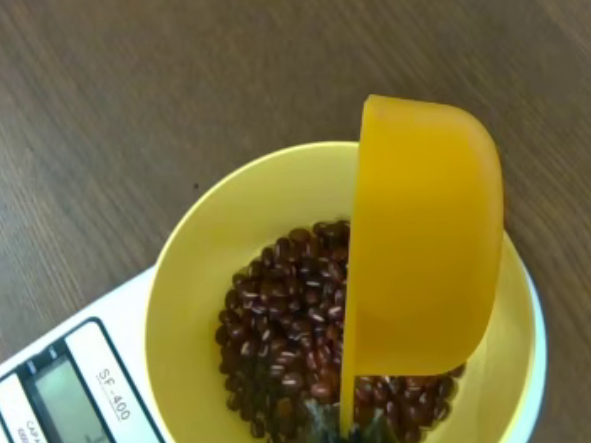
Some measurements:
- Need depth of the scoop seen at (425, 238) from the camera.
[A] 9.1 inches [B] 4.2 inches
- B
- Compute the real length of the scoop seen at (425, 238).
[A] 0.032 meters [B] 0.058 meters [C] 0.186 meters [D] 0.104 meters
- B
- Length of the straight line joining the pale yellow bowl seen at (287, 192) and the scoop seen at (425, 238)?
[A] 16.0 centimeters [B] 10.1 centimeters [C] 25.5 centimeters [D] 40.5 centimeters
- B
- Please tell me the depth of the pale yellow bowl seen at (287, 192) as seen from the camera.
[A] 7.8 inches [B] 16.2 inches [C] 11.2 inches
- A
